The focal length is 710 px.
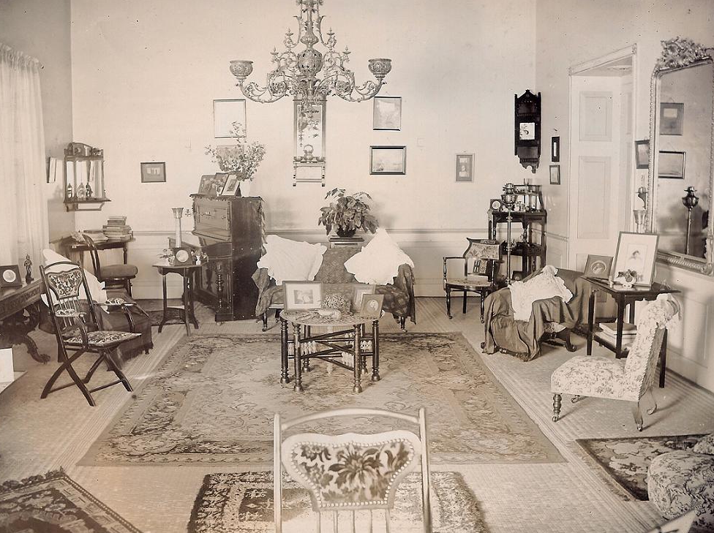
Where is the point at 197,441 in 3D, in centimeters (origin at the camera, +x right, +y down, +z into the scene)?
(-107, 117, 474)

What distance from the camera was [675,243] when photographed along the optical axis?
19.8ft

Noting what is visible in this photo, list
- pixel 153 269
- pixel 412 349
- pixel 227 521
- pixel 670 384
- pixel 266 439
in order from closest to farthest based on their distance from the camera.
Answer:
pixel 227 521
pixel 266 439
pixel 670 384
pixel 412 349
pixel 153 269

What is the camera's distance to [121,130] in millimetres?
7744

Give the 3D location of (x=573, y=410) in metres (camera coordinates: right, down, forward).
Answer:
(1.62, 1.08, 5.33)

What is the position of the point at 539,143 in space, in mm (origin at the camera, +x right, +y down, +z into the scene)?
(2336, -1573, 9129)

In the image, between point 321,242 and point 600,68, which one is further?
point 321,242

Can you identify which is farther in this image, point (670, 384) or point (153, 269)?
point (153, 269)

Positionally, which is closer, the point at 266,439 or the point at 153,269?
the point at 266,439

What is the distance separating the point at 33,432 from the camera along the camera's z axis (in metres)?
4.85

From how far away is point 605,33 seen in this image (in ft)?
23.2

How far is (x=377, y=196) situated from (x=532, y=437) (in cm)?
500

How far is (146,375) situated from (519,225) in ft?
17.9

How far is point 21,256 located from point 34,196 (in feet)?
2.04

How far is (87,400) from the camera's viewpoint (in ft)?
18.0

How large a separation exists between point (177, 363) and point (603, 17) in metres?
5.32

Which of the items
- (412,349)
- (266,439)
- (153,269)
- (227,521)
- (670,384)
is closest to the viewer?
(227,521)

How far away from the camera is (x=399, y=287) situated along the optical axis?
25.4 feet

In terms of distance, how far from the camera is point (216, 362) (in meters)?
6.54

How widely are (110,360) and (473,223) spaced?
5.38m

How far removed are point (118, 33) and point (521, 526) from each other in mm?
6349

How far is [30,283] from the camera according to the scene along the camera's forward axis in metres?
5.95

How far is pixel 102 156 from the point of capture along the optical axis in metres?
7.68
